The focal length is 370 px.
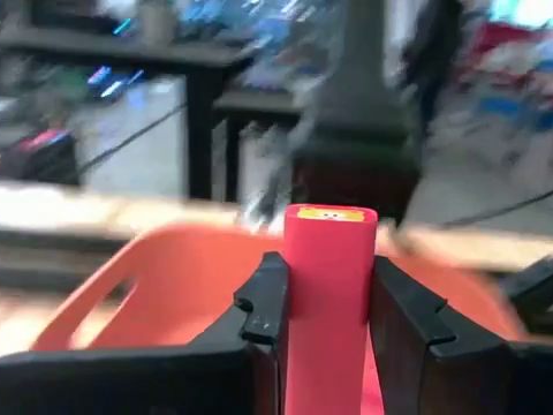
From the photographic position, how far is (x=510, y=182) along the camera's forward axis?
3171mm

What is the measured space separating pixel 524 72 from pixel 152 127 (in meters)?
3.739

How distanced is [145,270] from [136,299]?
0.66 inches

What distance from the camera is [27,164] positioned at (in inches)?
72.52

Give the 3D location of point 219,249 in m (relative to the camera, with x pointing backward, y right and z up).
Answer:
(-0.239, -0.036, -0.027)

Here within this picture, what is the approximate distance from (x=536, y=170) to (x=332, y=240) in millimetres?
4267

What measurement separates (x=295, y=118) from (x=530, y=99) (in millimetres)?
3851

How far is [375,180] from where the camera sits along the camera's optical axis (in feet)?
0.735

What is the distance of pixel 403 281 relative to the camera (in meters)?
0.085

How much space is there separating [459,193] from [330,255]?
3106mm

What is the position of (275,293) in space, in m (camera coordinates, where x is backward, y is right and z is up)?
(-0.080, 0.000, -0.018)

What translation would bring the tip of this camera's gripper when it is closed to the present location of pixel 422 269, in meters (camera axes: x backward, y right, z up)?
(-0.112, 0.072, -0.017)

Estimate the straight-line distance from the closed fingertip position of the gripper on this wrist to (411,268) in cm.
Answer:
13.3

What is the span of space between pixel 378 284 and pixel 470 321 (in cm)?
2.3

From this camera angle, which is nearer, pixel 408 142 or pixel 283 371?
pixel 283 371

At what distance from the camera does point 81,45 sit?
756mm

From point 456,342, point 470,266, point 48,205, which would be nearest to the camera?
point 456,342

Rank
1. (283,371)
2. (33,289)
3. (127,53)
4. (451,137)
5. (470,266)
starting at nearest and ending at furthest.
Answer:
1. (283,371)
2. (33,289)
3. (470,266)
4. (127,53)
5. (451,137)

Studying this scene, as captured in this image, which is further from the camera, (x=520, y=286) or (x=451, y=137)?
(x=451, y=137)

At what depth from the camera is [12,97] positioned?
3773mm

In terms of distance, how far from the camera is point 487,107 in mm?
4023

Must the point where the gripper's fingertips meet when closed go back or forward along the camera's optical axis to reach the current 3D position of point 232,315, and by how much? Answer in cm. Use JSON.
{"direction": "back", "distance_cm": 3.8}

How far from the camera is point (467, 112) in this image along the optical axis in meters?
4.234

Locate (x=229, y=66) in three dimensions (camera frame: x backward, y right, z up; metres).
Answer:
(-0.784, -0.096, 0.293)

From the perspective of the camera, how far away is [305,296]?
0.315ft

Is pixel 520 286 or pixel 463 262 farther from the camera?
pixel 463 262

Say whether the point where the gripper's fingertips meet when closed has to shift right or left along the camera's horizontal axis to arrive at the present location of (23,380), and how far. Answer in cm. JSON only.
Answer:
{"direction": "left", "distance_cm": 4.0}
